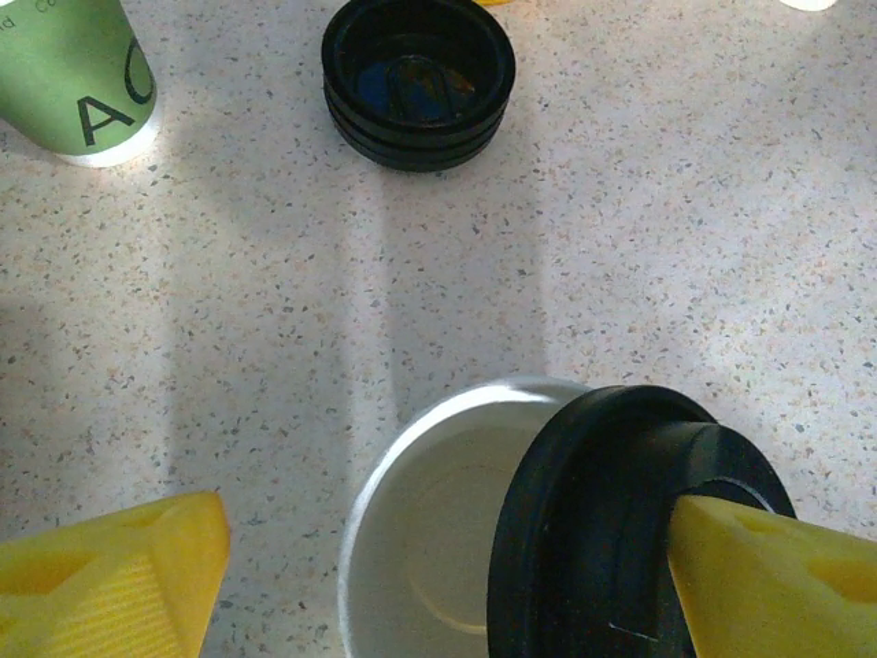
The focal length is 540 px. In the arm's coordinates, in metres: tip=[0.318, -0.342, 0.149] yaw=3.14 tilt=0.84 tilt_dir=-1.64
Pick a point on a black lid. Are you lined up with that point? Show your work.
Black lid: pixel (624, 536)
Where the gripper would land if lowered straight down: (421, 527)
Error right in the picture ~ 0.030 m
Error up in the picture ~ -0.002 m
Picture right, in the arm's axes = (cos(yaw), sin(yaw)) = (cos(3.14), sin(3.14)) = (-1.000, 0.002)
Picture up, in the arm's axes = (-sin(yaw), cos(yaw)) = (-0.002, -1.000)
Move = error right * picture right + error up * picture up = 0.030 * (-1.000, 0.002) + (-0.002) * (-0.002, -1.000) = (-0.030, 0.002) m
New position = tip + move = (0.318, -0.342) + (-0.030, 0.002) = (0.288, -0.340) m
Distance to move = sqrt((-0.030)**2 + 0.002**2) = 0.030 m
Lined up (within 0.02 m)? 0.030 >= 0.02, so no
